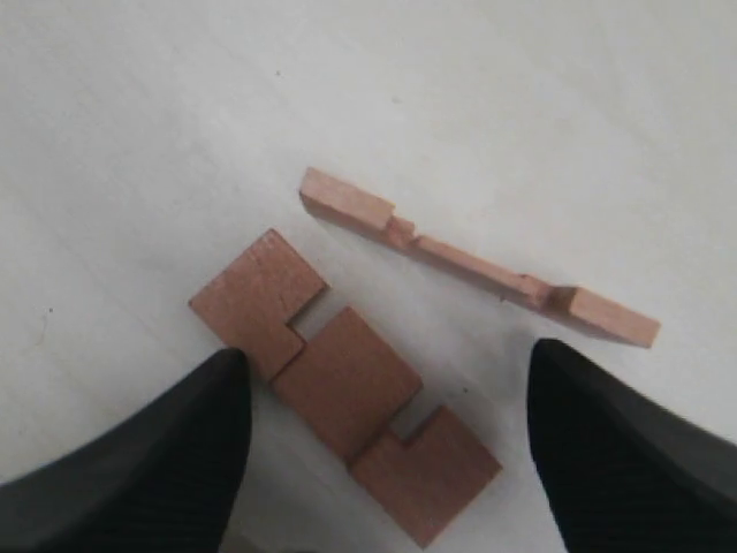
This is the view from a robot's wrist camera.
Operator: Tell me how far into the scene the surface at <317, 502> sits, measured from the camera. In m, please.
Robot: 0.131 metres
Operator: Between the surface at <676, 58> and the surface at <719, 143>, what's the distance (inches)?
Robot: 1.0 inches
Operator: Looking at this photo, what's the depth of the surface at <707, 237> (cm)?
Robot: 14.4 centimetres
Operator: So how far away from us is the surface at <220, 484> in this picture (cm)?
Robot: 10.0 centimetres
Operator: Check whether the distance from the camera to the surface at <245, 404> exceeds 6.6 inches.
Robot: no
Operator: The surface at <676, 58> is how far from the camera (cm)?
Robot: 14.8 centimetres
